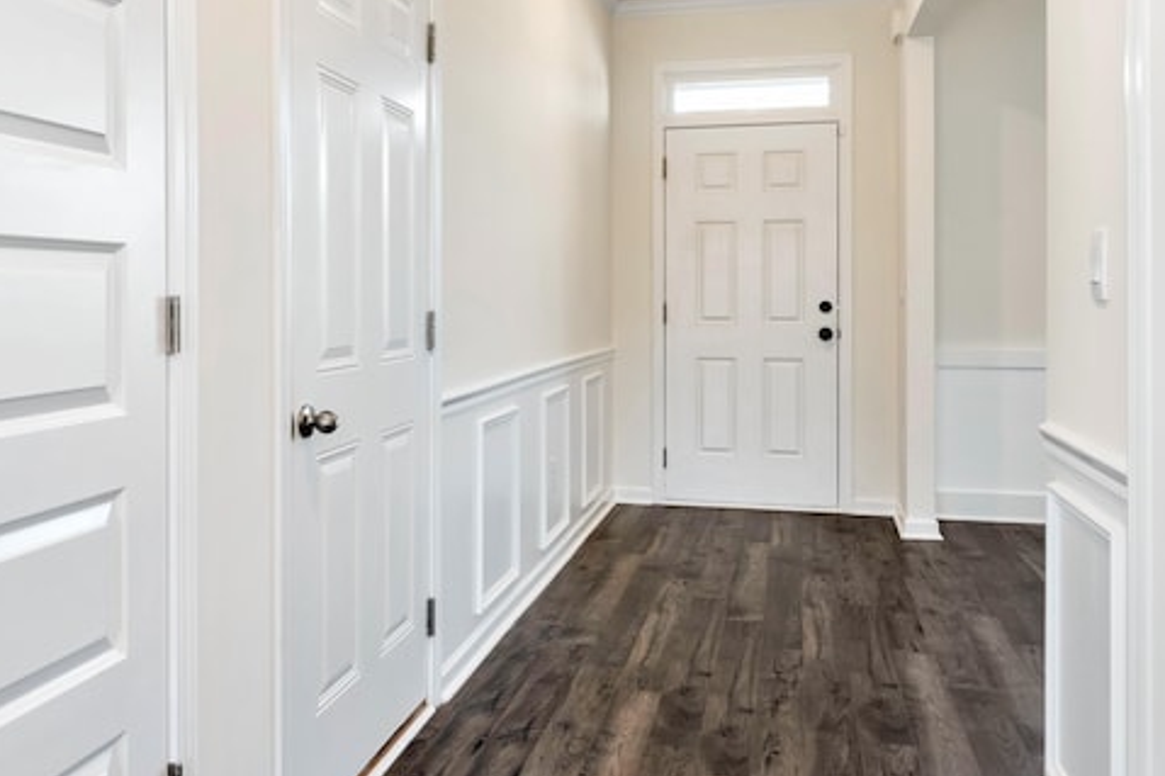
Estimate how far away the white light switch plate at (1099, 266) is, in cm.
168.1
